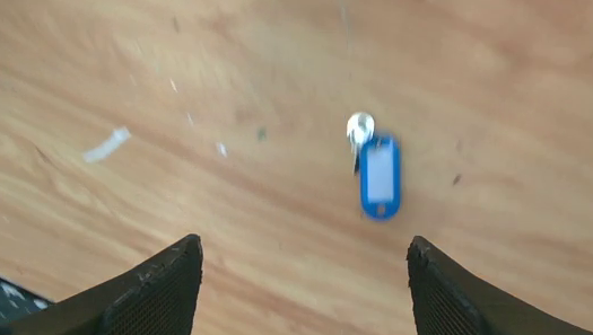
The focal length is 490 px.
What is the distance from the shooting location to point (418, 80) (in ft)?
0.873

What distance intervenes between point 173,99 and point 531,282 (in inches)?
9.15

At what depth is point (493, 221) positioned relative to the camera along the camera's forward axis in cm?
26.8

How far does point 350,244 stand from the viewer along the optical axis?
28.3 centimetres

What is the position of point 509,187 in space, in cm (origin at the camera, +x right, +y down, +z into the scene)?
(11.9, 1.1, 26.4)

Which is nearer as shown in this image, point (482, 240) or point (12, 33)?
point (482, 240)

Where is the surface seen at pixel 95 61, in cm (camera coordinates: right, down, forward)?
(-11.8, -6.3, 29.5)

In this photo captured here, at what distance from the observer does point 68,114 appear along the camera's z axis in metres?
0.302

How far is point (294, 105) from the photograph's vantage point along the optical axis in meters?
0.279

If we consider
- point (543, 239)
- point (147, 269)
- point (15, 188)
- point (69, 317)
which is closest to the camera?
point (69, 317)

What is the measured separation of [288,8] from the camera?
27.3 centimetres

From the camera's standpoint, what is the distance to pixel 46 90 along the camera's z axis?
0.302 meters

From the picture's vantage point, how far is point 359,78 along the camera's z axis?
271mm

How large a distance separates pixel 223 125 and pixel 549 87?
183 millimetres

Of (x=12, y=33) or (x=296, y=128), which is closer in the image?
(x=296, y=128)

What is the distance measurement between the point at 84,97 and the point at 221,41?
0.092 meters

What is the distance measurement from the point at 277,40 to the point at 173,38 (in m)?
0.061

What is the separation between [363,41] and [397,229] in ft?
0.354

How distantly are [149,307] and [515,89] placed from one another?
22.7 cm

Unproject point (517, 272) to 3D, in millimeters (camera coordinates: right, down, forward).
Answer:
(126, 60, 268)

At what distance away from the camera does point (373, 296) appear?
284 mm

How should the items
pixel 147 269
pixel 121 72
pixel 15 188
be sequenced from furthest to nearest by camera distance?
1. pixel 15 188
2. pixel 121 72
3. pixel 147 269
